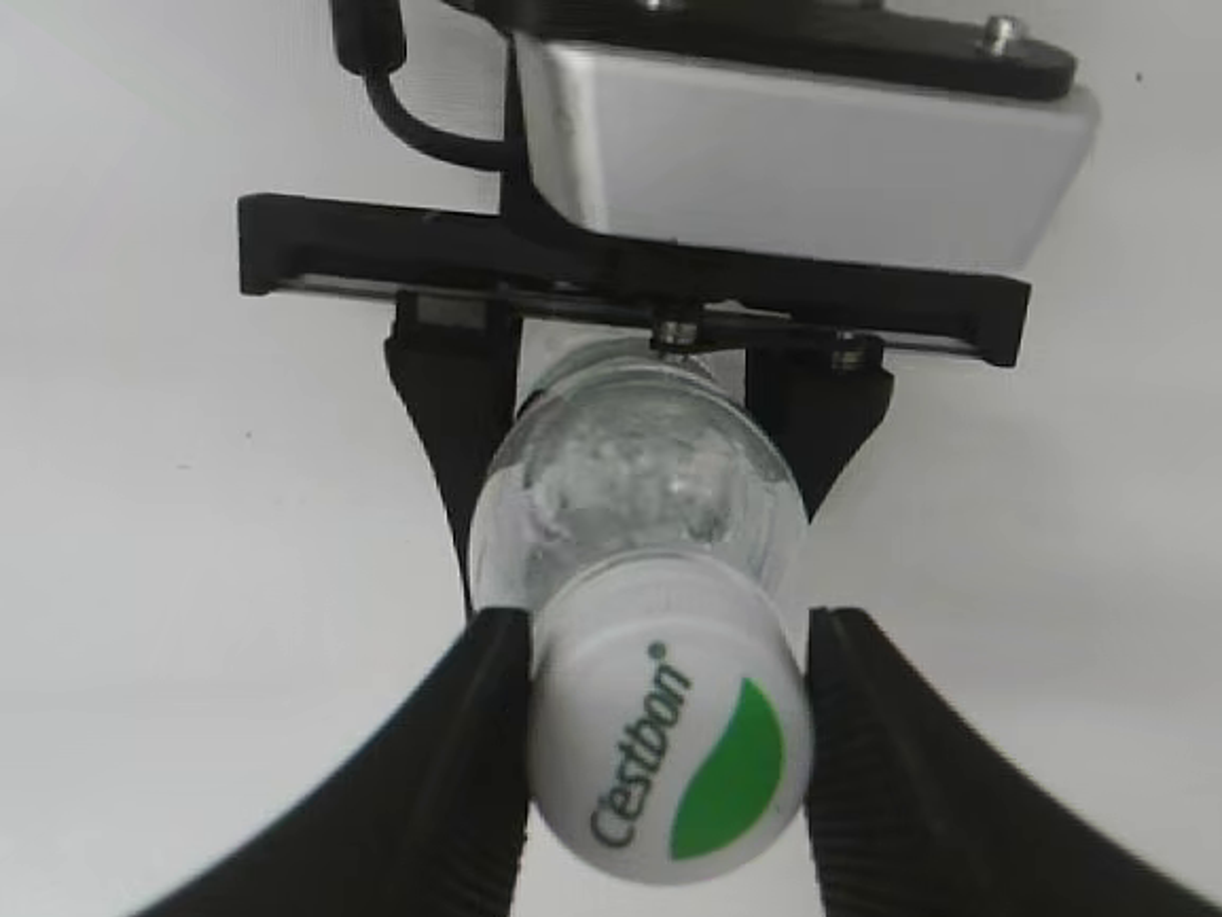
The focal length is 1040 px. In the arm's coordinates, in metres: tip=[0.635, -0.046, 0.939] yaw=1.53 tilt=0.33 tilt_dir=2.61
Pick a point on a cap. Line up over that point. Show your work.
Cap: pixel (674, 735)
Going straight down, the gripper lands at: (672, 687)
Error right in the picture ~ -0.004 m
Error up in the picture ~ 0.004 m
Picture right, in the arm's axes = (cos(yaw), sin(yaw)) = (cos(1.53), sin(1.53)) = (0.041, 0.999)
Picture up, in the arm's axes = (-sin(yaw), cos(yaw)) = (-0.999, 0.041)
Move = error right * picture right + error up * picture up = -0.004 * (0.041, 0.999) + 0.004 * (-0.999, 0.041) = (-0.004, -0.004) m
Goal = tip + move = (0.635, -0.046) + (-0.004, -0.004) = (0.631, -0.050) m
Distance to move = sqrt((-0.004)**2 + (-0.004)**2) = 0.006 m
Lined up already (within 0.02 m)? 0.006 < 0.02, so yes
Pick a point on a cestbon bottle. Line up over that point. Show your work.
Cestbon bottle: pixel (638, 486)
Going straight down, the gripper lands at: (672, 687)
Error right in the picture ~ 0.001 m
Error up in the picture ~ 0.018 m
Picture right, in the arm's axes = (cos(yaw), sin(yaw)) = (cos(1.53), sin(1.53)) = (0.041, 0.999)
Picture up, in the arm's axes = (-sin(yaw), cos(yaw)) = (-0.999, 0.041)
Move = error right * picture right + error up * picture up = 0.001 * (0.041, 0.999) + 0.018 * (-0.999, 0.041) = (-0.018, 0.002) m
Goal = tip + move = (0.635, -0.046) + (-0.018, 0.002) = (0.617, -0.044) m
Distance to move = sqrt((-0.018)**2 + 0.002**2) = 0.018 m
Lined up already (within 0.02 m)? 0.018 < 0.02, so yes
